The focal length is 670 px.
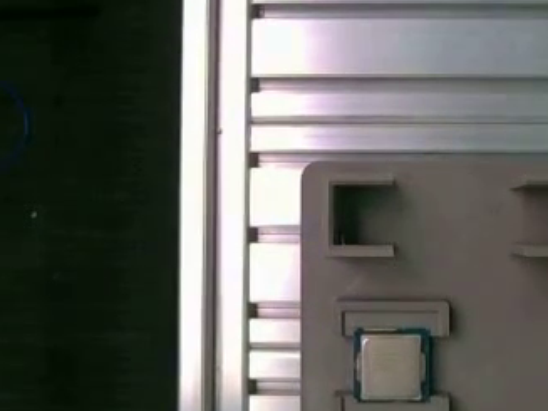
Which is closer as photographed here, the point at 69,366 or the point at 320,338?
the point at 320,338

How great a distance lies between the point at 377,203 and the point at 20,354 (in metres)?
1.121

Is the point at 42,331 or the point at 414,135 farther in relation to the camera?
the point at 42,331

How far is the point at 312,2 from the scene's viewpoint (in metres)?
0.359

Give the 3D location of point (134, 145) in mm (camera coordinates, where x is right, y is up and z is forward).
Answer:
(-254, 112, 1281)

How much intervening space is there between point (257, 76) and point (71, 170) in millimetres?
1003

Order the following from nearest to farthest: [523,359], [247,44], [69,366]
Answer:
[523,359] < [247,44] < [69,366]

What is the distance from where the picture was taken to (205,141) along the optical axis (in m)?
0.364

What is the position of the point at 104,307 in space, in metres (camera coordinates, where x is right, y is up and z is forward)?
(-0.307, -0.188, 1.279)

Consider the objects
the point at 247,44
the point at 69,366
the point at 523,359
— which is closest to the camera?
the point at 523,359

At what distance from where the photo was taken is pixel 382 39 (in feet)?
1.156

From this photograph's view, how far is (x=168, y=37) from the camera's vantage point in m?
1.278

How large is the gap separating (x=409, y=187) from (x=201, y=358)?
143 millimetres

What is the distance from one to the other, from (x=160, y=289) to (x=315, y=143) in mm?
953

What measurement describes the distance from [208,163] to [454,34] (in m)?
0.149

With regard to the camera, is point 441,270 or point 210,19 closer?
point 441,270

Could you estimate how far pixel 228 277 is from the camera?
0.362 m

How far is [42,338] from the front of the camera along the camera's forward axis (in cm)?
129.6

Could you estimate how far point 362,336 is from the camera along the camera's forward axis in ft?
1.083

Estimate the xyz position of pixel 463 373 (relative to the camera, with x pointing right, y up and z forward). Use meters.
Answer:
(0.098, -0.087, 0.334)

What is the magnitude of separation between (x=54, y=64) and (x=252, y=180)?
1060mm

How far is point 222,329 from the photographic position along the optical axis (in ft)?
1.185

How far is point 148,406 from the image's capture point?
49.70 inches
